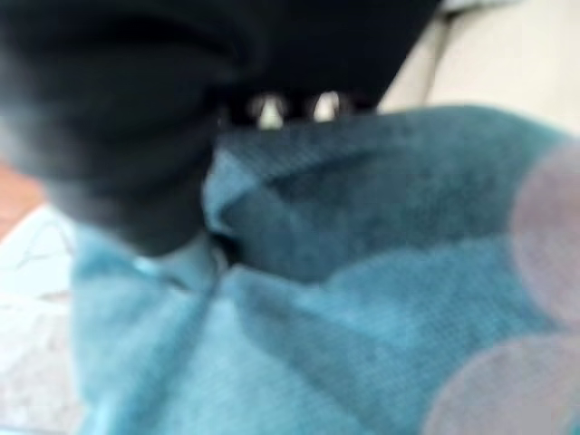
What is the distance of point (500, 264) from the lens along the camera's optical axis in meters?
0.088

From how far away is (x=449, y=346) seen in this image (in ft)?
0.284

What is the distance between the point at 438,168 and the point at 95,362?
0.440ft

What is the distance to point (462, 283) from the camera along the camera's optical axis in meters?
0.088

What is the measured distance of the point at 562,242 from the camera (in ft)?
0.279

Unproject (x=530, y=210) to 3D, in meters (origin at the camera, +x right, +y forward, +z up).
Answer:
(0.078, 0.088, 0.006)

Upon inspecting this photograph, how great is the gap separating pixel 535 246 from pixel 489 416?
0.171 feet

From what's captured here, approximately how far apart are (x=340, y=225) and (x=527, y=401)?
0.074 metres

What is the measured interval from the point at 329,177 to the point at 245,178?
0.028 m

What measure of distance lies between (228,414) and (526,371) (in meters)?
0.090

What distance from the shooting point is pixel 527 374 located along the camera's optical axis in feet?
0.270

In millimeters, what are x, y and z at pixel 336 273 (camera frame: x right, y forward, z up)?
(20, 94, -14)

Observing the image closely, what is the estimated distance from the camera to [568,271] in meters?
0.084

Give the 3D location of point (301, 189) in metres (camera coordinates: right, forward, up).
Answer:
(0.008, 0.096, 0.014)

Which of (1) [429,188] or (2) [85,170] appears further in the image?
(1) [429,188]

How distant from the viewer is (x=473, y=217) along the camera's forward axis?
90 millimetres

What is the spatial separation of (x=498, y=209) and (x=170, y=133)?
0.097 meters

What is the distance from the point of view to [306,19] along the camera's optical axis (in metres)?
0.062

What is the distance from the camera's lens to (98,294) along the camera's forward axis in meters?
0.108

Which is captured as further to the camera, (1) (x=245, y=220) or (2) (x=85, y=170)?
(1) (x=245, y=220)

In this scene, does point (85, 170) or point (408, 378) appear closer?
point (85, 170)
